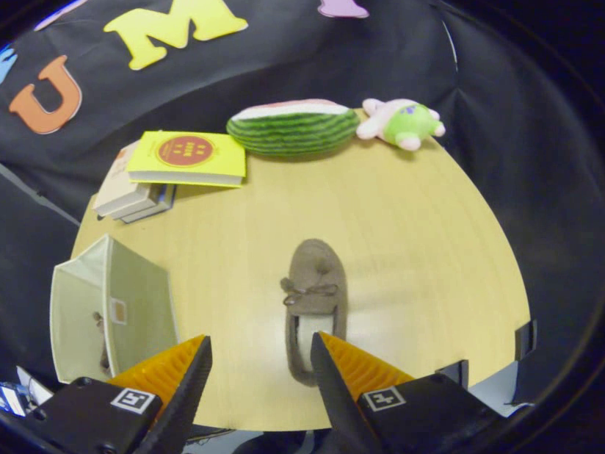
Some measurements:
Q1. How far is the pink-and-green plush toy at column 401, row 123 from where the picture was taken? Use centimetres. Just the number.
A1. 41.8

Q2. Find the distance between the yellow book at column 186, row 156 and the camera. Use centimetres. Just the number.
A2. 45.8

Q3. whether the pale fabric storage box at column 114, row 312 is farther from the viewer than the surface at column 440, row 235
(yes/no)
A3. no

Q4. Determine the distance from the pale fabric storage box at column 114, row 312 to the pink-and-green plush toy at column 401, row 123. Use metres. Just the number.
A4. 0.628

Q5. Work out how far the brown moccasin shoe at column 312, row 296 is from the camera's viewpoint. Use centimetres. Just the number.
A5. 29.3

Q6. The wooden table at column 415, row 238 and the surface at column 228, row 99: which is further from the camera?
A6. surface at column 228, row 99

